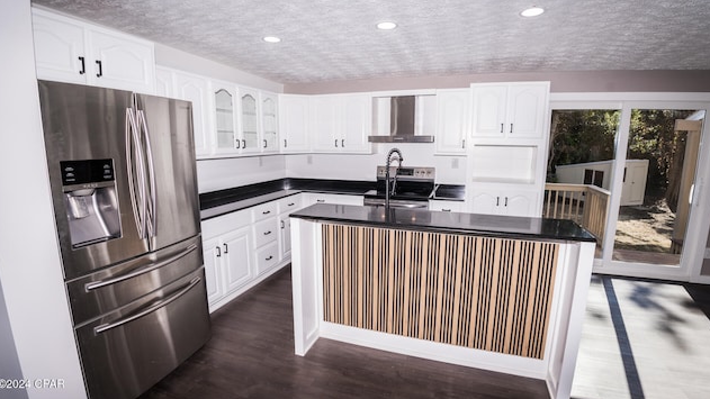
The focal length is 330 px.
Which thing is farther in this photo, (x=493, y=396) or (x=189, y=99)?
(x=189, y=99)

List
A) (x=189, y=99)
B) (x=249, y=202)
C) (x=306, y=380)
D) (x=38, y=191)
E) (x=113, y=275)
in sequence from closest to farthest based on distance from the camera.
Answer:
(x=38, y=191) → (x=113, y=275) → (x=306, y=380) → (x=189, y=99) → (x=249, y=202)

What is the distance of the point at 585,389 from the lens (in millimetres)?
2239

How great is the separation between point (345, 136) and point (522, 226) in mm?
2932

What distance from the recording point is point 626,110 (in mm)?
3904

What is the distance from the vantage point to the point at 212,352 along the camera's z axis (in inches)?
102

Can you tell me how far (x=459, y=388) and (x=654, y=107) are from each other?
403cm

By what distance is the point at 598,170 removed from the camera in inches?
173

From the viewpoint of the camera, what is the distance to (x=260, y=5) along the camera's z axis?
202 centimetres

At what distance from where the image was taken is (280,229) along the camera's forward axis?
4150 millimetres

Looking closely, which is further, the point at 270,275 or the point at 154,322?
the point at 270,275

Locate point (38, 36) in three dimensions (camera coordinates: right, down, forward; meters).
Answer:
(-1.77, -0.91, 1.84)

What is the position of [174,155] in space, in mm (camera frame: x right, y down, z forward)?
(-1230, -300, 2243)

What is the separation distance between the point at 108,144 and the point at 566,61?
398 cm

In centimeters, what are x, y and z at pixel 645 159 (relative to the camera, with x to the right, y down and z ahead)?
(365, -51, 411)

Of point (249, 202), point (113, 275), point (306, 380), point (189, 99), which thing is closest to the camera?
point (113, 275)

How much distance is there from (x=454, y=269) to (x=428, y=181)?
95.8 inches

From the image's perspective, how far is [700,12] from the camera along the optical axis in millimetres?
2059

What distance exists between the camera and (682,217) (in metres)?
4.19

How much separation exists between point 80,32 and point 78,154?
0.91 metres

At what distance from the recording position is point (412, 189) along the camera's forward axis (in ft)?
15.3

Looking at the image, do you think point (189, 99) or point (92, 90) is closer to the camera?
point (92, 90)

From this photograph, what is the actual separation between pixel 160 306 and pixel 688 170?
582 cm
